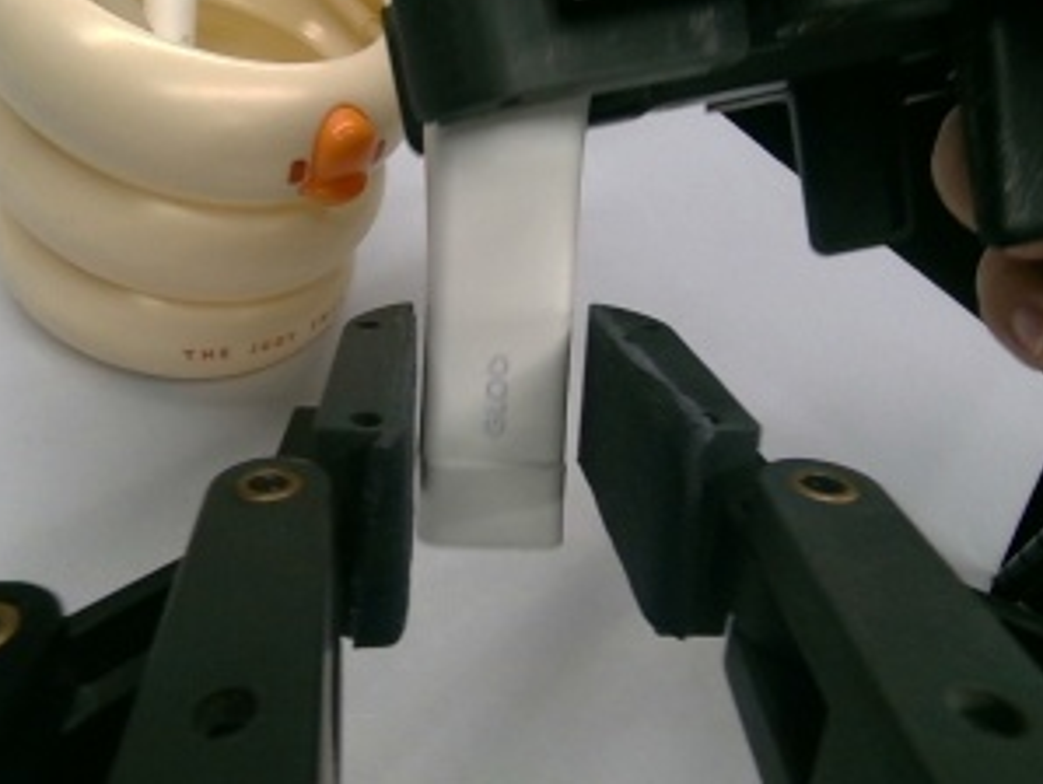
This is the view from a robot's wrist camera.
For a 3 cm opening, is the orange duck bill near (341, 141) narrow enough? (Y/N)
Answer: Y.
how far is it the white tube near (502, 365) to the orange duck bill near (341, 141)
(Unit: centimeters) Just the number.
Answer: 8.4
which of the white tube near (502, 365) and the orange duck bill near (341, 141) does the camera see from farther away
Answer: orange duck bill
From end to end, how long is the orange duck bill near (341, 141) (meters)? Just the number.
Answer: 0.021
